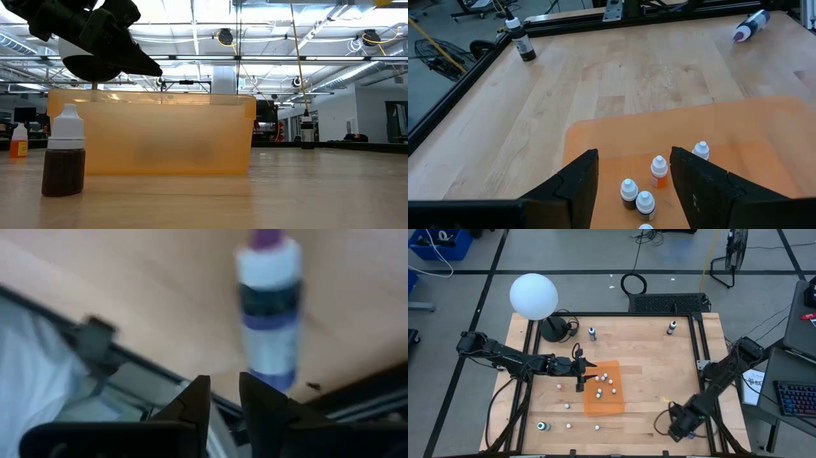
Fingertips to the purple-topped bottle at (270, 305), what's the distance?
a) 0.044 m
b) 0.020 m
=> a
